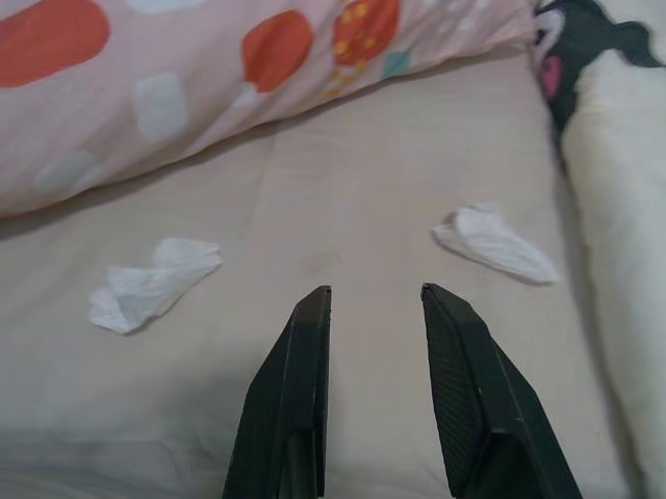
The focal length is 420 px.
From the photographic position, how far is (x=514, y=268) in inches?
11.64

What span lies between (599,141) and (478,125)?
0.100 m

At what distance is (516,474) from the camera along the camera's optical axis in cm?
6.3

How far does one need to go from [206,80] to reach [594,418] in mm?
324

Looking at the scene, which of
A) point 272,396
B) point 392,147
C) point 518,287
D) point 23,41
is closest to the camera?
point 272,396

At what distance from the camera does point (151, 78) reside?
25.8cm

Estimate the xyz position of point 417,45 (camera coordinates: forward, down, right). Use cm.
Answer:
(37.1, -17.7, 7.4)

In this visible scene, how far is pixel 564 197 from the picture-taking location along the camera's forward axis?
1.114 feet

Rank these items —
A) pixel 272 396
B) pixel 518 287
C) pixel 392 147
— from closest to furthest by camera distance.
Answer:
pixel 272 396 → pixel 518 287 → pixel 392 147

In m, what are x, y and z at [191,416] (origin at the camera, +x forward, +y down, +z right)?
(0.240, 0.099, -0.082)

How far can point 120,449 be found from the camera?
239 millimetres

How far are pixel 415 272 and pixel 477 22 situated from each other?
25.9 cm

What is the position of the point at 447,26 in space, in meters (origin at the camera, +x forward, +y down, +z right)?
(0.377, -0.198, 0.102)

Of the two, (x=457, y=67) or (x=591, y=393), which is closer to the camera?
(x=591, y=393)

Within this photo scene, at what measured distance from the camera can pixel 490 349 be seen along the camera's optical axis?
0.078 meters

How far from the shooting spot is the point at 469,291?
291mm

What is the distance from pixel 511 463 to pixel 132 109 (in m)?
0.274

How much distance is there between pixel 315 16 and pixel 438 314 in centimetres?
27.5

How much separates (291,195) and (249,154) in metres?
0.054

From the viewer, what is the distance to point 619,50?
0.364 m

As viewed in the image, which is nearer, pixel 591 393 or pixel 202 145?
pixel 591 393

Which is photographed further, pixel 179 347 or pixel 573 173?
pixel 573 173

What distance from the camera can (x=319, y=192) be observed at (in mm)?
330
